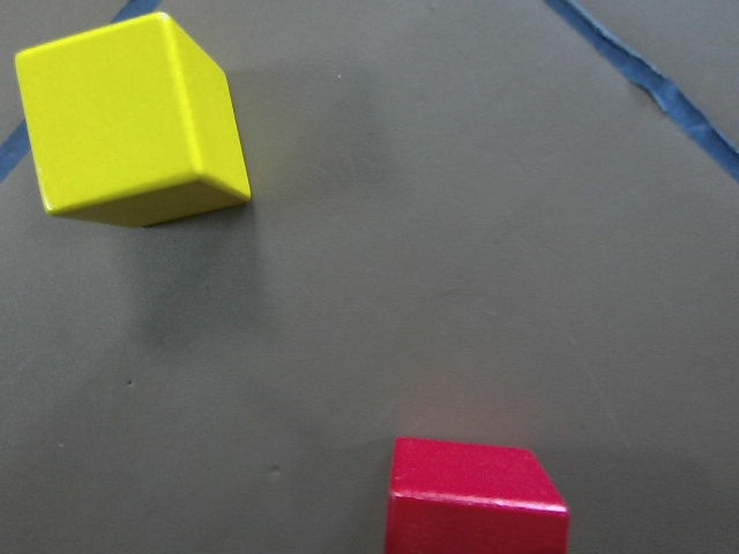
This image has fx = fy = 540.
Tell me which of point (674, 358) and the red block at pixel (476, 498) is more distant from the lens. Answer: point (674, 358)
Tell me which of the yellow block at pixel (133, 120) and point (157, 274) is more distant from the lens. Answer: point (157, 274)
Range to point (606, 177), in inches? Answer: 7.4
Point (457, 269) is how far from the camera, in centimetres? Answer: 19.3
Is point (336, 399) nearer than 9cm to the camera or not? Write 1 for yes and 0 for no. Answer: 0
